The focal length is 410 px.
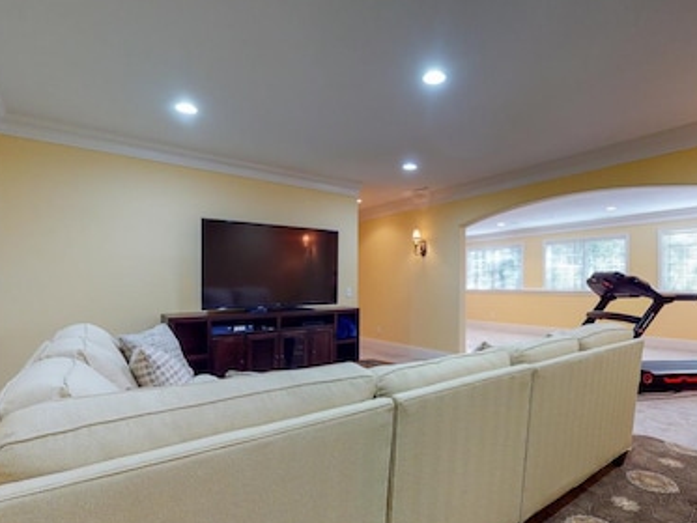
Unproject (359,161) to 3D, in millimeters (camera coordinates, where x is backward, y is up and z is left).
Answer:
(-4459, 1045, -166)

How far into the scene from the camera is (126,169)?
4115mm

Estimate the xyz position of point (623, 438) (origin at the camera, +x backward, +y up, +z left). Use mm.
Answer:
(-2291, -1088, -1701)

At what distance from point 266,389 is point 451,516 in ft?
2.85

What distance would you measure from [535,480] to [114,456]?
1.68m

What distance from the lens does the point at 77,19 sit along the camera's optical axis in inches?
90.0

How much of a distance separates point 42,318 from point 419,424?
3606 mm

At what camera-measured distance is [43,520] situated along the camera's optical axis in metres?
0.77

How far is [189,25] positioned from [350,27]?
2.66ft

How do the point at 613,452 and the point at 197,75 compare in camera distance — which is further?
the point at 197,75

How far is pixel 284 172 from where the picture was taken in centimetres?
492

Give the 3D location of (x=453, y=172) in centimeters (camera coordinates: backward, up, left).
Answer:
(-480, 103, -127)

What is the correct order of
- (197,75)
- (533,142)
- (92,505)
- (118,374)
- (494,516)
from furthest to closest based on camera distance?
(533,142), (197,75), (118,374), (494,516), (92,505)

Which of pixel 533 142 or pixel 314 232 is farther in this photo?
pixel 314 232

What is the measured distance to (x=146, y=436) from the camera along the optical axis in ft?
3.11

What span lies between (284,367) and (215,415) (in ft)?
11.3

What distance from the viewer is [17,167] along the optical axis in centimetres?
369

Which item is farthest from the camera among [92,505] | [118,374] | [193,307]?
[193,307]

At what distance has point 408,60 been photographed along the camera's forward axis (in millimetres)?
2436

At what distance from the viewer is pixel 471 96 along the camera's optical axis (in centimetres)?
285

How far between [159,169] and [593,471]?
14.2 feet

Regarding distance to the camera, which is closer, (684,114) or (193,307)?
(684,114)

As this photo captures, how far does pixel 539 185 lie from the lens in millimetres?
4521
